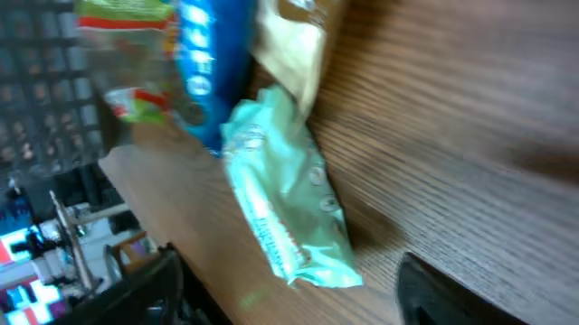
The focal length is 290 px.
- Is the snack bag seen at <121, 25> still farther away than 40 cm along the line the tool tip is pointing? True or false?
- False.
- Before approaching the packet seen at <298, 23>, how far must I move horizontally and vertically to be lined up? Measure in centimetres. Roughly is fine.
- Right by 0 cm, up by 7 cm.
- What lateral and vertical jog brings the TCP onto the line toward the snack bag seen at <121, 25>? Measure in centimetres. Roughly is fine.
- Left by 13 cm, up by 7 cm.
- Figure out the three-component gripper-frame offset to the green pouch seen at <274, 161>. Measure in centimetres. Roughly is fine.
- Left by 1 cm, up by 1 cm, forward by 7 cm.
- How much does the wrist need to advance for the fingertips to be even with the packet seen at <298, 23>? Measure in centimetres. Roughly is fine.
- Roughly 7 cm.
